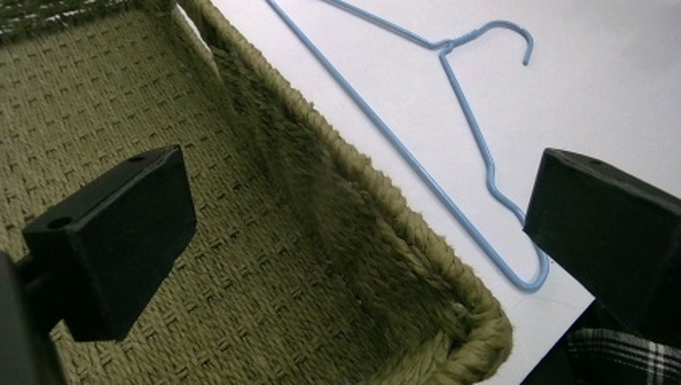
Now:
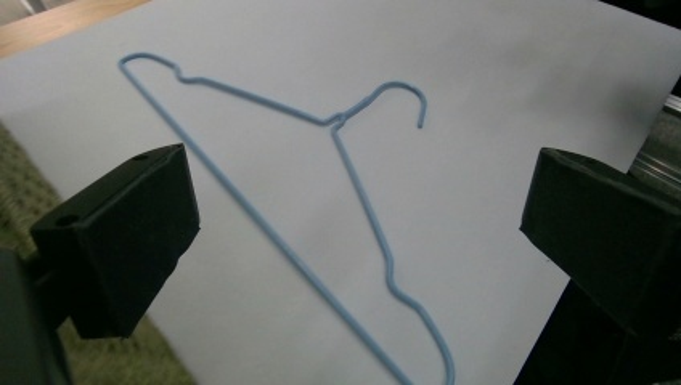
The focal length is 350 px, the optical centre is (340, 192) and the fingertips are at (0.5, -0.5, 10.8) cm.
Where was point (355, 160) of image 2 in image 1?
[461, 82]
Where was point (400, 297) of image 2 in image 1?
[499, 199]
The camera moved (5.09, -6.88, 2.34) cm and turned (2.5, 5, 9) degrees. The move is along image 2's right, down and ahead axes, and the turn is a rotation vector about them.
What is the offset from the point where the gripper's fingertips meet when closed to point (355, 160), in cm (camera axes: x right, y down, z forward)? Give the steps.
Same point in image 1: (461, 82)
Lens distortion: small
Corrected for the turn = (461, 82) rotated by (-2.5, -5, -9) degrees = (410, 86)
Shift in y = 86 - 160 = -74 px
Pixels from centre = 86 - 192 = -106 px
Depth = (focal length × move down - pixels from centre × move ahead) / shift = (350 × (-6.88) - (-106) × 2.34) / (-74) = (-2408 - (-248.04)) / (-74) = -2159.96 / (-74) = 29.2 cm
Right of the camera = (x - centre x) × depth / focal length = (355 - 340) × 29.2 / 350 = 1.3 cm
Down from the camera = (y - centre y) × depth / focal length = (160 - 192) × 29.2 / 350 = -2.7 cm
Offset = (right, down, depth) - fingertips = (1.3, -2.7, 29.2) - (0.5, -0.5, 10.8) = (0.8, -2.2, 18.4) cm
Between the fingers? no
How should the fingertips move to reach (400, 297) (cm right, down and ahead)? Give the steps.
Same point in image 1: (499, 199)
Lens distortion: small
Corrected for the turn = (499, 199) rotated by (-2.5, -5, -9) degrees = (464, 192)
Shift in y = 192 - 297 = -105 px
Pixels from centre = 192 - 192 = 0 px
Depth = (focal length × move down - pixels from centre × move ahead) / shift = (350 × (-6.88) - 0 × 2.34) / (-105) = (-2408 - 0) / (-105) = -2408 / (-105) = 22.9 cm
Right of the camera = (x - centre x) × depth / focal length = (400 - 340) × 22.9 / 350 = 3.9 cm
Down from the camera = (y - centre y) × depth / focal length = (297 - 192) × 22.9 / 350 = 6.9 cm
Offset = (right, down, depth) - fingertips = (3.9, 6.9, 22.9) - (0.5, -0.5, 10.8) = (3.4, 7.4, 12.1) cm
Between the fingers? no
